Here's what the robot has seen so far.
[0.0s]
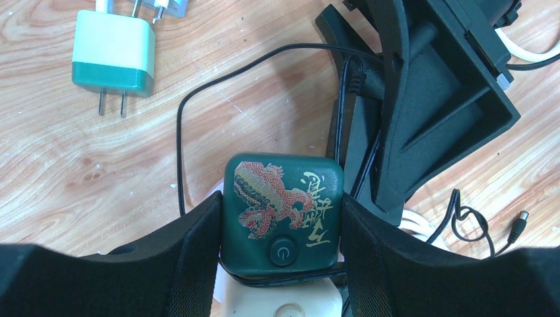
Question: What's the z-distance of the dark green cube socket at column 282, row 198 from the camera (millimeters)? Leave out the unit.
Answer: 128

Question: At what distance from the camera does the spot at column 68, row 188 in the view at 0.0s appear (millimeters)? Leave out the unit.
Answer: 190

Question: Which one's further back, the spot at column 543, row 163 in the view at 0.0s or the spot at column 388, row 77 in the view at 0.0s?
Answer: spot at column 543, row 163 in the view at 0.0s

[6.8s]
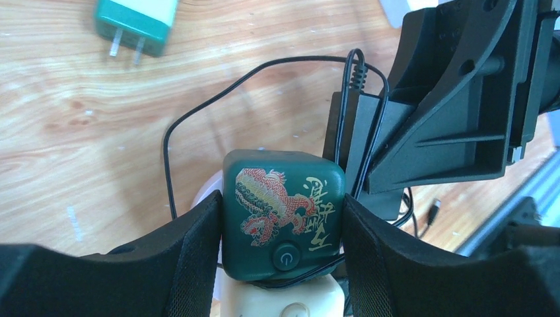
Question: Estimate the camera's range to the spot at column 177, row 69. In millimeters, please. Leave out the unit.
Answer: 206

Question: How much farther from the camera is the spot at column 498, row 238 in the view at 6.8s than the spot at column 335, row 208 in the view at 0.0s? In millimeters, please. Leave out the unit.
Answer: 266

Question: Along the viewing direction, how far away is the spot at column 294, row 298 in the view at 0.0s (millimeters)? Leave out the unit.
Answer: 137

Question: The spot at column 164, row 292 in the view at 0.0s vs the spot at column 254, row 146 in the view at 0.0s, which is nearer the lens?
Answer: spot at column 164, row 292 in the view at 0.0s

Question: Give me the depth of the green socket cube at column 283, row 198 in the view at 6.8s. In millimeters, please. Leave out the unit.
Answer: 126

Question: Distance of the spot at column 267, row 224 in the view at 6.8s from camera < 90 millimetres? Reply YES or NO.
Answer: NO.

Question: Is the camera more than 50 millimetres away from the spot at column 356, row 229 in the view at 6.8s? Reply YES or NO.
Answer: YES.

